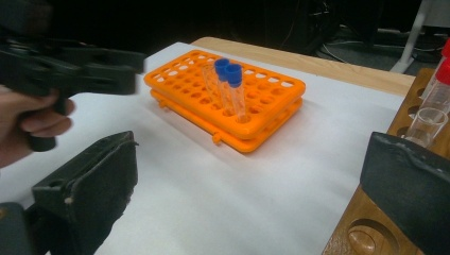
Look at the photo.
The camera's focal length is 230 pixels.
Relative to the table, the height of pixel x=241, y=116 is 0.057 m.
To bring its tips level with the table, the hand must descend 0.139 m.
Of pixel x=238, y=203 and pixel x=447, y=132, pixel x=238, y=203 is lower.
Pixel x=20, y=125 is 0.107 m above the table.
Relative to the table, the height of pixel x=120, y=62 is 0.122 m.
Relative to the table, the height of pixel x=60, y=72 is 0.154 m.
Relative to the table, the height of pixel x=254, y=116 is 0.049 m.
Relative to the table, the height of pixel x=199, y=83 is 0.044 m.
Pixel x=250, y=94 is 0.046 m above the table.
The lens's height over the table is 0.219 m.
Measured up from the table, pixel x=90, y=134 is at 0.000 m.
